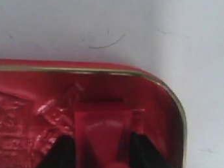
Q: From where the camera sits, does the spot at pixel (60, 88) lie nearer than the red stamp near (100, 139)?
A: No
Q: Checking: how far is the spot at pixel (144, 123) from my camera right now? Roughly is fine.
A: 15 centimetres
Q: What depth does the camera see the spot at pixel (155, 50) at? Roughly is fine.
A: 15 centimetres
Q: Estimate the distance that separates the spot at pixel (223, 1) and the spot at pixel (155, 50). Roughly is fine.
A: 4 centimetres
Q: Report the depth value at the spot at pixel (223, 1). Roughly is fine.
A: 15 centimetres
